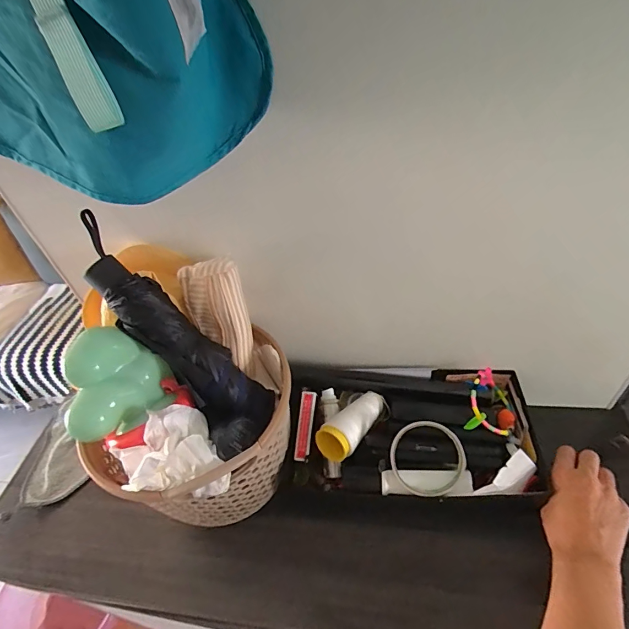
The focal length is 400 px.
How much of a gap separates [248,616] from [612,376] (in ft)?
1.831

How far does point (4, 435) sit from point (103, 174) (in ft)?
6.274

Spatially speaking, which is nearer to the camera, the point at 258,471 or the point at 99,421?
the point at 99,421

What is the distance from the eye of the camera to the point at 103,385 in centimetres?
41.3

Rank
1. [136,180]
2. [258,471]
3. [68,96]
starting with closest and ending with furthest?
[68,96] < [136,180] < [258,471]

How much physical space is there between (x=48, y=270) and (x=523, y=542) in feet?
6.424

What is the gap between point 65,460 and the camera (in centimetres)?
63.9

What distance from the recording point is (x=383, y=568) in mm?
475

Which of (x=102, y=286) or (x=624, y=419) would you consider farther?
(x=624, y=419)

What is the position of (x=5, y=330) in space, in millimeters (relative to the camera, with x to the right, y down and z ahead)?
(-1211, 61, 1548)

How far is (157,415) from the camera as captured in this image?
16.08 inches

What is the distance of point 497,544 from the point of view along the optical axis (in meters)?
0.476

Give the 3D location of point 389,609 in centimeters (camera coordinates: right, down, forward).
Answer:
(8.6, 33.7, 45.2)

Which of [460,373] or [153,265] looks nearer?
[153,265]

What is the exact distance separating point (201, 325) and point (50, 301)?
145.8cm

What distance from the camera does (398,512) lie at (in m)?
0.514

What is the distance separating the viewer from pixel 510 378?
0.560m

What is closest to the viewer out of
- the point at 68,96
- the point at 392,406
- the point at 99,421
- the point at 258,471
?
the point at 68,96

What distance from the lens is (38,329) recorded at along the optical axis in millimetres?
1502

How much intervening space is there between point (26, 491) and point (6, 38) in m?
0.631

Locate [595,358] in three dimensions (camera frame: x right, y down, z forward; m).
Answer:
(0.369, 0.058, 0.520)

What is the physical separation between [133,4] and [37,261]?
1.868 m

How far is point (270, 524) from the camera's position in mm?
530
